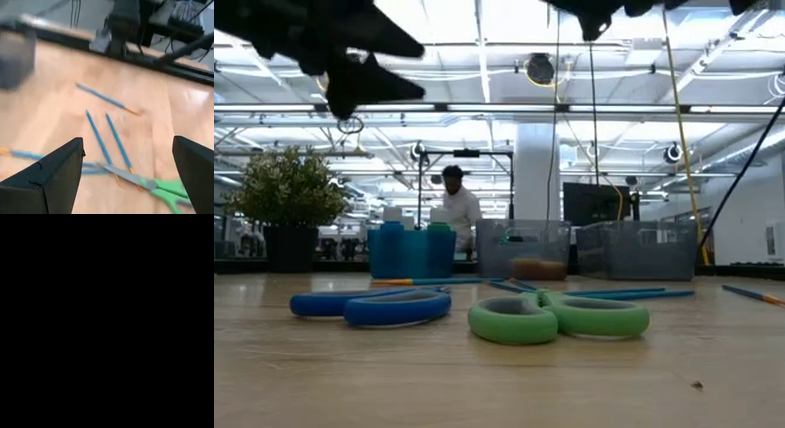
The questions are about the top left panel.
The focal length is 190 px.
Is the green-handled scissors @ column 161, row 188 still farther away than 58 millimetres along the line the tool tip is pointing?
yes

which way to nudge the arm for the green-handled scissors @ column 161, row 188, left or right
right

